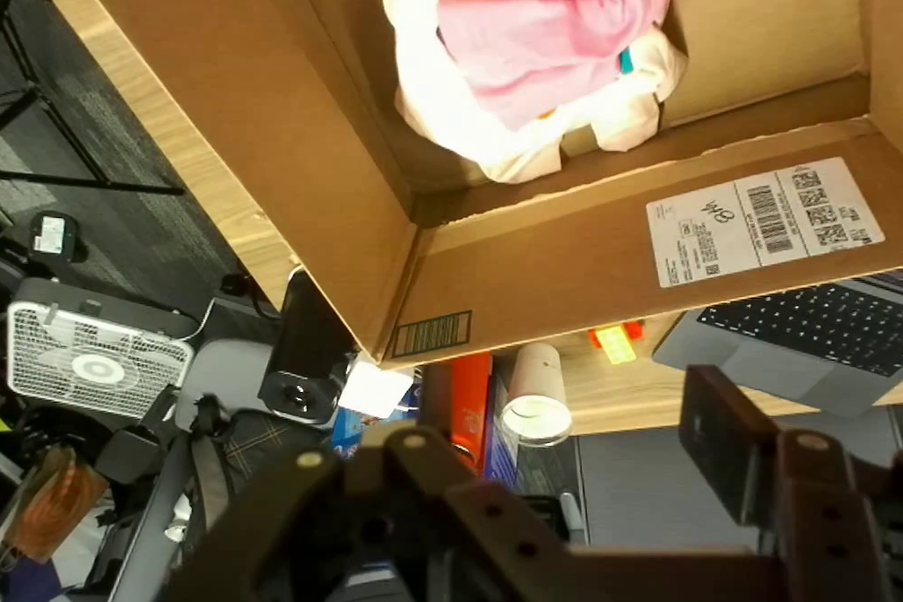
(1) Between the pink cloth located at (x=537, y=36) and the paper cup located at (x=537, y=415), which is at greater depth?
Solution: It's the paper cup.
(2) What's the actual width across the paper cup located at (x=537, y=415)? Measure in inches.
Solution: Looks like 3.0 in.
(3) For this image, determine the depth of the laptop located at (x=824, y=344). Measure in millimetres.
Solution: I'd say 853 mm.
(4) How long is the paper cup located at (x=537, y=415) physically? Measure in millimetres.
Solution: Somewhere around 141 mm.
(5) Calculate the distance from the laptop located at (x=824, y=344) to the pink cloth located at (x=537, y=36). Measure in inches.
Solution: Roughly 23.0 in.
